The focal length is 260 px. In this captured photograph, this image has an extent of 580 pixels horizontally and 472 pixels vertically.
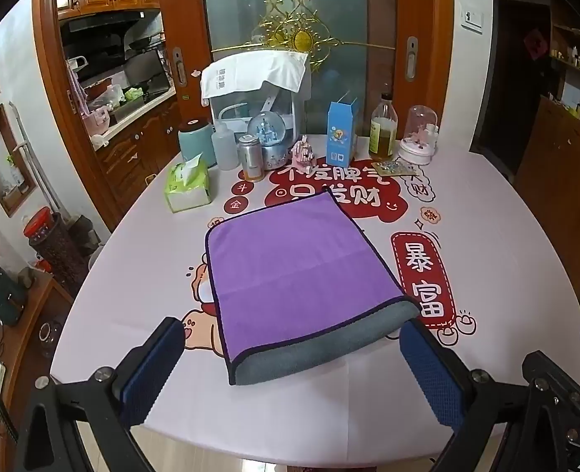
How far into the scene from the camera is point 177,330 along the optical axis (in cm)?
10.2

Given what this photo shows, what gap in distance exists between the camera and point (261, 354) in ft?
1.04

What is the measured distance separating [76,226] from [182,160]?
42.88 inches

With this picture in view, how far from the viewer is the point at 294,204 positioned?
1.821 feet

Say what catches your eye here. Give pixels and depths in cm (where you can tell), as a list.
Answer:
- green tissue box (187, 185): 54.5 cm
- pink printed table (132, 281): 43.0 cm
- glass dome (420, 135)
- oil bottle (383, 130): 62.3 cm
- teal canister (195, 141): 63.7 cm
- blue carton (341, 133): 60.4 cm

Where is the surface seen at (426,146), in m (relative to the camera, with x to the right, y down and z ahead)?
(0.413, -0.274, 0.667)

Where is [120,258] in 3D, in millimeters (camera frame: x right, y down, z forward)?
(-373, 46, 475)

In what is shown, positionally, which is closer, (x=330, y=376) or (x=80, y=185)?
(x=330, y=376)

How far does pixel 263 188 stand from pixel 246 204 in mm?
70

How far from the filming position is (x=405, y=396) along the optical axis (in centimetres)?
27.1

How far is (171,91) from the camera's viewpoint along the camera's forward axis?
1.78 metres

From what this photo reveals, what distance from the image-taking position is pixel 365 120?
0.85 m

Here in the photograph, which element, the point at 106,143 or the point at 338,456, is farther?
the point at 106,143

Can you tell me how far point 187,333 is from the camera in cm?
35.6

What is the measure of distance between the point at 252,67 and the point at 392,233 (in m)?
0.55

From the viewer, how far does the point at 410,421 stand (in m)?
0.24

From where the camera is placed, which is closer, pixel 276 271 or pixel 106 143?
pixel 276 271

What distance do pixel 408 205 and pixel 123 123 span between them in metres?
1.66
